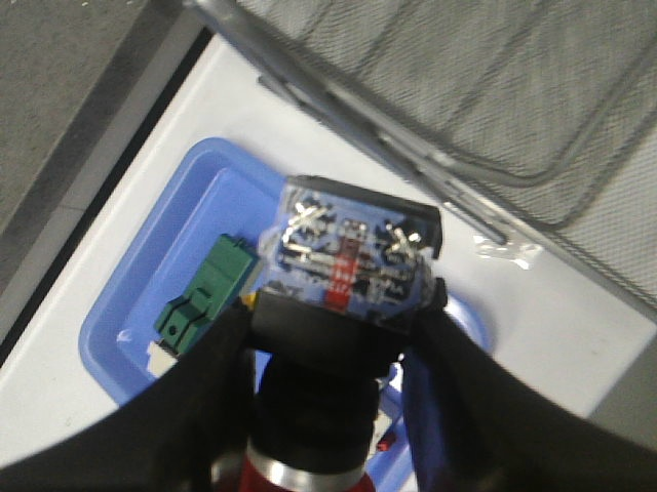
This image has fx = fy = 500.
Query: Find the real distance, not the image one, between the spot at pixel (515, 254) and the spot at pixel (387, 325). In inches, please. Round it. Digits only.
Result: 13
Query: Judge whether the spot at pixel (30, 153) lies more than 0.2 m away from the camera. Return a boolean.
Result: True
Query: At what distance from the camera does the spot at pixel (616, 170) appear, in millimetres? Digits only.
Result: 257
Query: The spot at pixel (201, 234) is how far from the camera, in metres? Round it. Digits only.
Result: 0.50
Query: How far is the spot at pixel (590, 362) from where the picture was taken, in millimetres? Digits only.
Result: 370
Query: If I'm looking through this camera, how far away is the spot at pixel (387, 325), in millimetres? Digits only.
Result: 103
